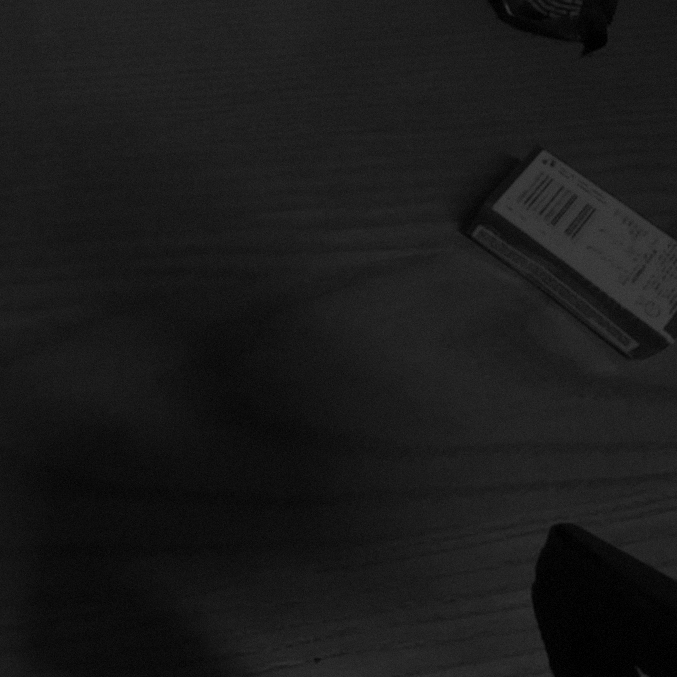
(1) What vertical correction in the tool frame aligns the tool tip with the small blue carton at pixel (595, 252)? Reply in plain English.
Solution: It's 0.3in up.
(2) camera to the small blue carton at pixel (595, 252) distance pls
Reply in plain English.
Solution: 8.1in from the camera.
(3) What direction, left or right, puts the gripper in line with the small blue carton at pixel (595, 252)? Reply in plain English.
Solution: Hmm, right.
